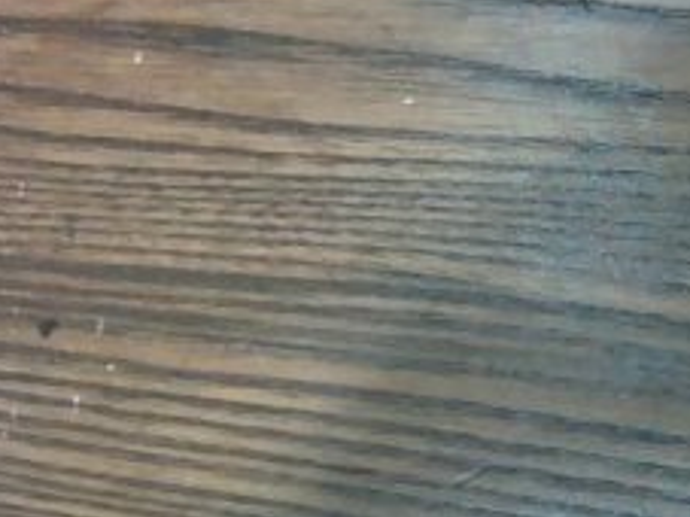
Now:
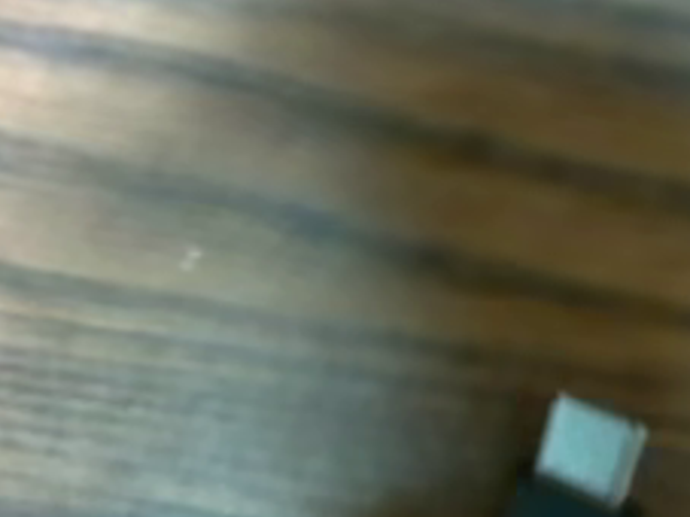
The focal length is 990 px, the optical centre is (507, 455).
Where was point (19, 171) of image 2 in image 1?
[304, 61]
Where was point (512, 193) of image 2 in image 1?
[607, 35]
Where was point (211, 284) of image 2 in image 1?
[421, 120]
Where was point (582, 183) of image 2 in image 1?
[652, 23]
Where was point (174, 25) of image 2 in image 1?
out of view
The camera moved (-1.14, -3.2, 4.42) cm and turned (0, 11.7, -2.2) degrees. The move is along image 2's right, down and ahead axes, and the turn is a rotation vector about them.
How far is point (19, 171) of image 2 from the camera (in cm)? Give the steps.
In image 1: (304, 61)
Lens distortion: small
Without the rotation = (304, 61) rotated by (0, -11.7, 2.2) degrees = (98, 23)
Disparity in y = 23 − 171 = -148 px
Pixels from centre = 23 − 455 = -432 px
Depth = (focal length × move down − pixels from centre × move ahead) / disparity = (990 × (-3.2) − (-432) × 4.42) / (-148) = (-3168 − (-1909.44)) / (-148) = -1258.56 / (-148) = 8.5 cm
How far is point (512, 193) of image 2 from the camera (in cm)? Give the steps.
In image 1: (607, 35)
Lens distortion: small
Without the rotation = (607, 35) rotated by (0, -11.7, 2.2) degrees = (420, 36)
Disparity in y = 36 − 193 = -157 px
Pixels from centre = 36 − 455 = -419 px
Depth = (focal length × move down − pixels from centre × move ahead) / disparity = (990 × (-3.2) − (-419) × 4.42) / (-157) = (-3168 − (-1851.98)) / (-157) = -1316.02 / (-157) = 8.4 cm
